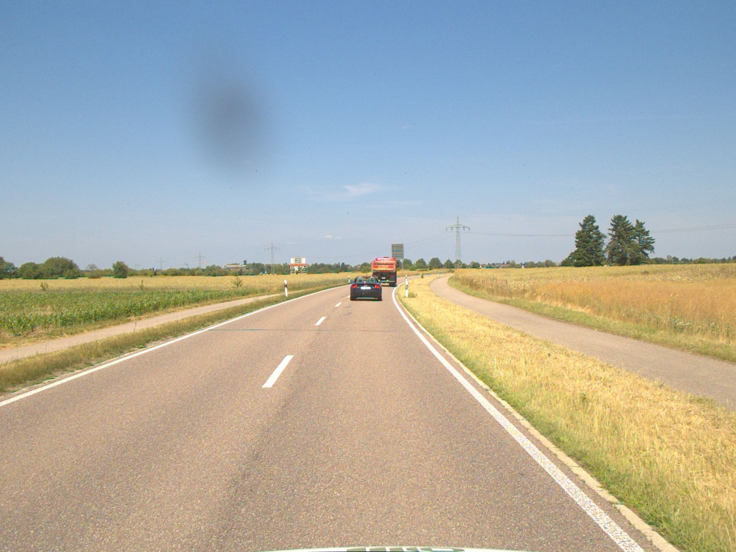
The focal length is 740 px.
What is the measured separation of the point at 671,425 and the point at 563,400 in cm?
127

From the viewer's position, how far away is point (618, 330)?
22.8 m

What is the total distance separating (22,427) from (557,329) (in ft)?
64.7

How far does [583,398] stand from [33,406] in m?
6.45

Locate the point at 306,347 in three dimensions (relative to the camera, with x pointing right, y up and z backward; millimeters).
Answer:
(-1261, -1406, -15211)

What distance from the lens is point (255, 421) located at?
25.2 ft

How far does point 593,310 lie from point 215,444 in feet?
86.8

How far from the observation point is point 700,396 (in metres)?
10.3

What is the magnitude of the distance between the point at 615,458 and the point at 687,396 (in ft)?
15.8

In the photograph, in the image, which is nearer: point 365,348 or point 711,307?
point 365,348

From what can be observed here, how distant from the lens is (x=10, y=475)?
222 inches

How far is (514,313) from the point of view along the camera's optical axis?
33.4 meters

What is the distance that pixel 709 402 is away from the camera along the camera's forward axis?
9932 mm

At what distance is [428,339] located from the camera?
17615 millimetres

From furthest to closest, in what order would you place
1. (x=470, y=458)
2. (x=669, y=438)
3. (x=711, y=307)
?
(x=711, y=307) > (x=669, y=438) > (x=470, y=458)

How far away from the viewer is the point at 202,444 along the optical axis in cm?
669

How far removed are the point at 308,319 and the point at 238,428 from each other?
1674 cm

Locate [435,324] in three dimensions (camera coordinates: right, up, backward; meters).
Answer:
(1.93, -1.33, -21.26)

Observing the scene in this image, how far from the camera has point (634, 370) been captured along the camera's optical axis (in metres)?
13.4

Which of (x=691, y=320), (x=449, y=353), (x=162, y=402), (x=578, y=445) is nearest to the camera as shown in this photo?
(x=578, y=445)

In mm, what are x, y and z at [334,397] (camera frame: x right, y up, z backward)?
(-422, -1439, -9262)

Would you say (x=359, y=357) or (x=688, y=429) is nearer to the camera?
(x=688, y=429)
